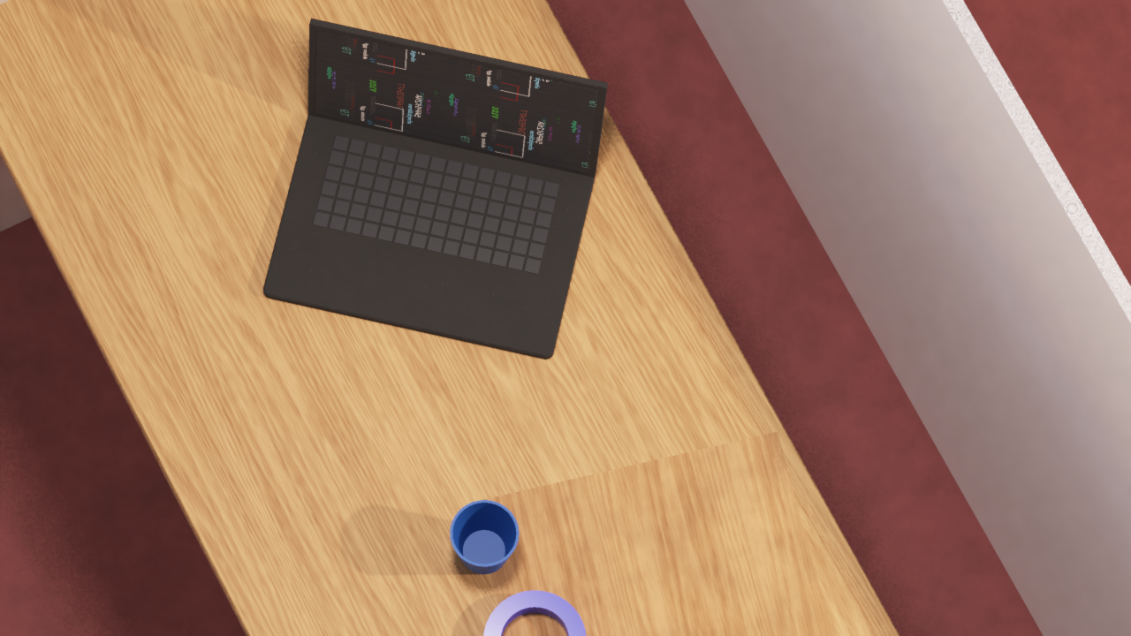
So how far is the laptop at x=437, y=190 from the cup at x=484, y=535? Tell me briefly. Looks like 41 centimetres.
What's the z-distance of point x=364, y=257 from the camera? Tell me briefly. Around 518 centimetres.
Work out how far the laptop at x=437, y=190 is from the camera's viewpoint. Tell me briefly. Looks like 520 centimetres.
Please compare point x=1061, y=321 and point x=611, y=102 and say which is nearer to the camera. Tell me briefly. It's point x=1061, y=321.
The cup at x=484, y=535 is how far from the camera? Tell me briefly. Around 509 centimetres.
What is the depth value of point x=447, y=239? Tell me briefly. 519 centimetres or so.
